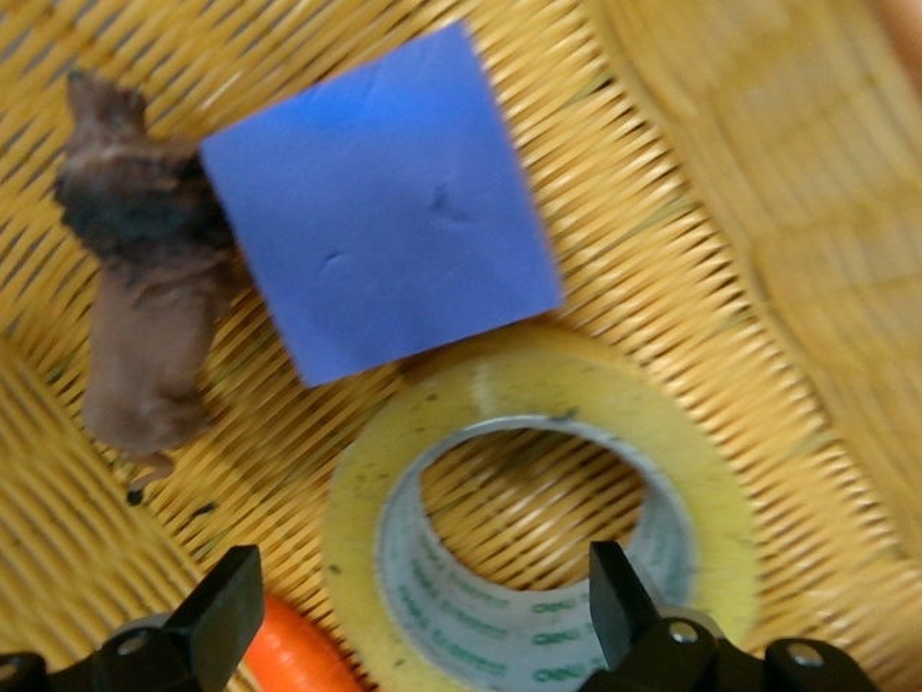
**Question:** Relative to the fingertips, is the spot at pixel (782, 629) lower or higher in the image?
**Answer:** Lower

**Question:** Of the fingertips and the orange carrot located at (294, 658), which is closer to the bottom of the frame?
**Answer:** The orange carrot located at (294, 658)

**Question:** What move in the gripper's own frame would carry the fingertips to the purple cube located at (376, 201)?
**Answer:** Left 7 millimetres, up 94 millimetres and back 44 millimetres

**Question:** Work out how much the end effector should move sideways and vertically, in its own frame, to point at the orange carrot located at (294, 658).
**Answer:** Left 47 millimetres and down 48 millimetres

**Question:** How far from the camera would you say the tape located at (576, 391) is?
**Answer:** 126 millimetres

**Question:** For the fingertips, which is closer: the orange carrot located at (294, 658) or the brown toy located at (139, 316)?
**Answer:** The orange carrot

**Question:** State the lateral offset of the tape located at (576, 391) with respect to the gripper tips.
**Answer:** Right 36 millimetres

